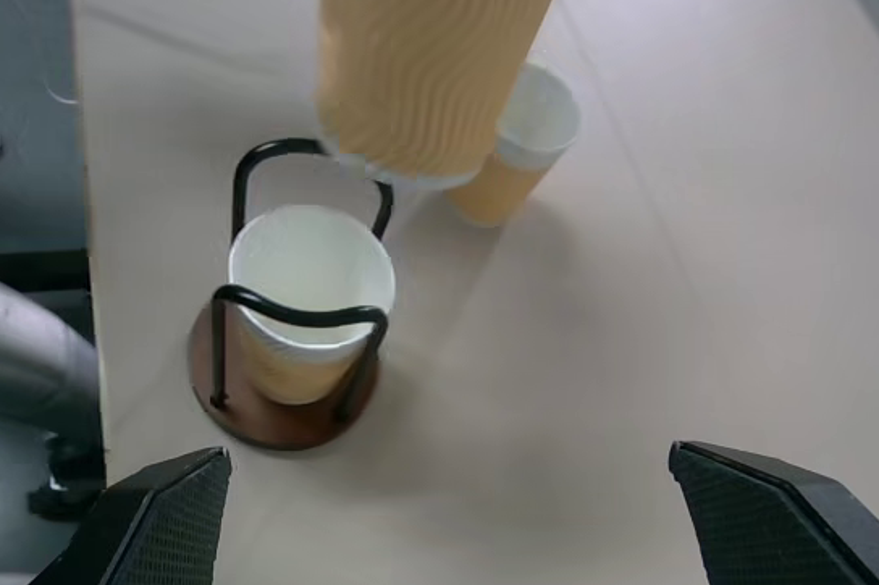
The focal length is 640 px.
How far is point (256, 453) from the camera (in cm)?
34.1
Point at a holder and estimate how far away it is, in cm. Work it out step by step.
Location: (256, 419)
Opposite edges: (190, 356), (374, 385)
Span in the image = sqrt((374 - 190)^2 + (385 - 356)^2) = 186 px
True span: about 10.4 cm
Depth = focal length * true span / span in the image = 640 * 10.4 / 186 = 35.8 cm
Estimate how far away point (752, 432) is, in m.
0.423
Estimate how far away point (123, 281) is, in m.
0.360
